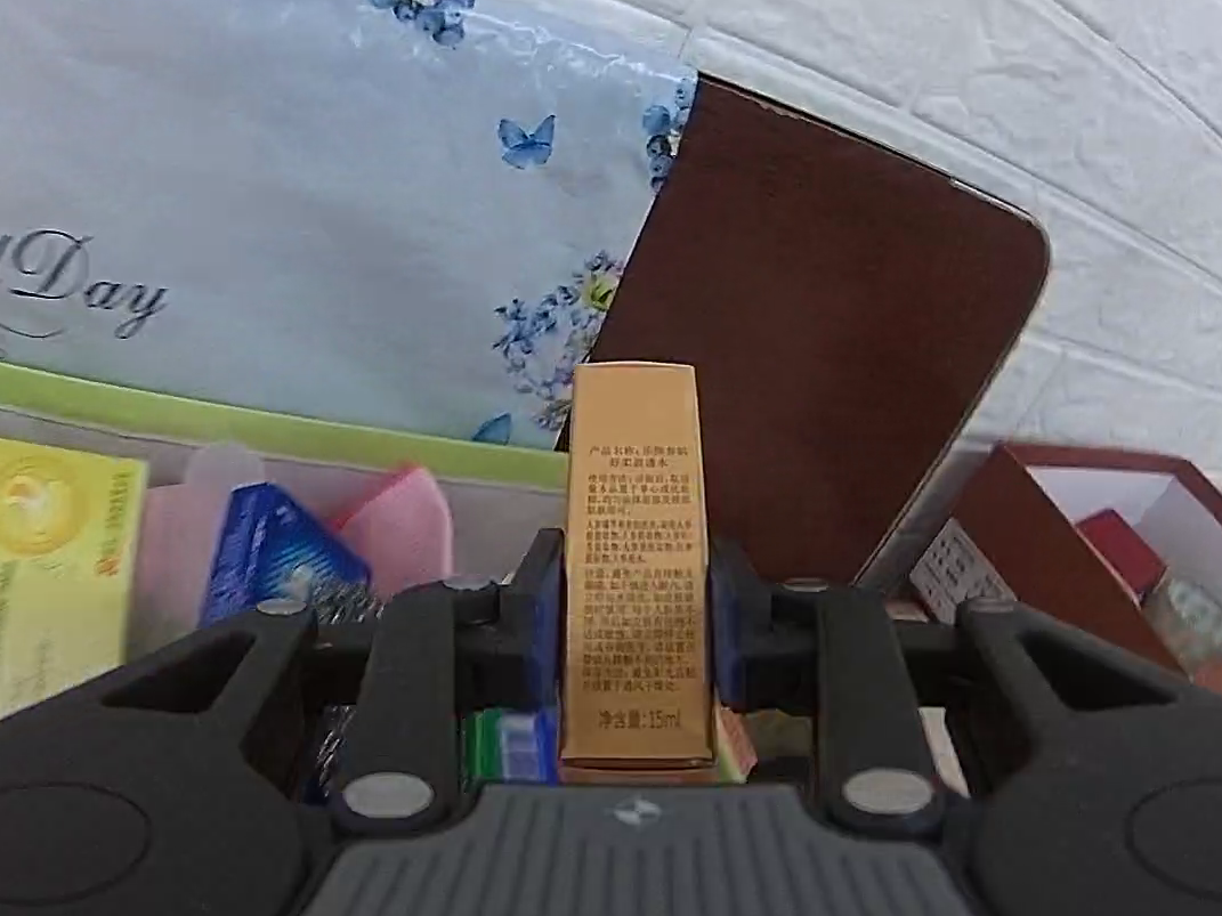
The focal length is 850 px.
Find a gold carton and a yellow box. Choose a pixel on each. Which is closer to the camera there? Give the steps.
Gold carton: at (638, 564), depth ≈ 13.5 cm
Yellow box: at (22, 575), depth ≈ 18.5 cm
Depths: 13.5 < 18.5
Closer to the camera: gold carton
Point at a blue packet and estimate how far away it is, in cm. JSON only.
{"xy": [284, 564], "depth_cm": 22.3}
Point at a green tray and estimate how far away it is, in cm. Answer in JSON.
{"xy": [239, 421], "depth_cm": 27.3}
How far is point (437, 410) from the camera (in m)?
0.307
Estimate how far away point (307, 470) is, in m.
0.291
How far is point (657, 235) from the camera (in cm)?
29.6
